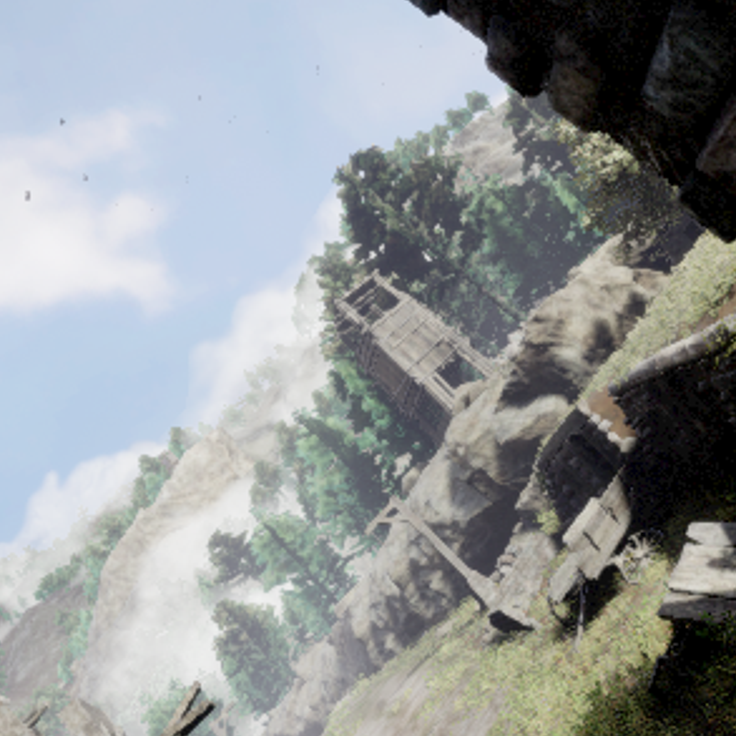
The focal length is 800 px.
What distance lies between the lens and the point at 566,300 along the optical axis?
29.1 m

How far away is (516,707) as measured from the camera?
680 inches

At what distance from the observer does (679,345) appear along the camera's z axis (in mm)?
12481

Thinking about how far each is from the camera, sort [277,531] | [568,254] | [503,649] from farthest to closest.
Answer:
1. [277,531]
2. [568,254]
3. [503,649]

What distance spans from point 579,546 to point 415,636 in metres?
25.4

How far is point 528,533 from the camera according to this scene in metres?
30.1

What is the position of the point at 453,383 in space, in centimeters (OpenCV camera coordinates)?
(473, 53, 4352)

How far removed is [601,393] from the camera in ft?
66.8

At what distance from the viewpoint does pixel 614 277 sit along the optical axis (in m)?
30.3

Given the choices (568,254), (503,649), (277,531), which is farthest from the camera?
(277,531)

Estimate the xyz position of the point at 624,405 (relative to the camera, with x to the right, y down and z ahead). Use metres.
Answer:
(5.78, 0.77, 17.93)

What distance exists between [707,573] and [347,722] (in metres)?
29.9

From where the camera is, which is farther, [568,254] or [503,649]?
[568,254]

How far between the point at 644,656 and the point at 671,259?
19219 mm

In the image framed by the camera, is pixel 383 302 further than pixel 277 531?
No

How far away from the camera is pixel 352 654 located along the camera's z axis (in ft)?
173

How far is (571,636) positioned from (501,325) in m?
53.9

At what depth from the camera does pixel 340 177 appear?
4740 centimetres

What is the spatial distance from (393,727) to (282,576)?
1644 inches

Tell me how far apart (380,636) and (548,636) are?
27.9 meters

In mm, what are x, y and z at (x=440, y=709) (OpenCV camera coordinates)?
(2084, 8497, 22896)

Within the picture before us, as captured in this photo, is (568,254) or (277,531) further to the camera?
(277,531)

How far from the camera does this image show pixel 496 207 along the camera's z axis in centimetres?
5141
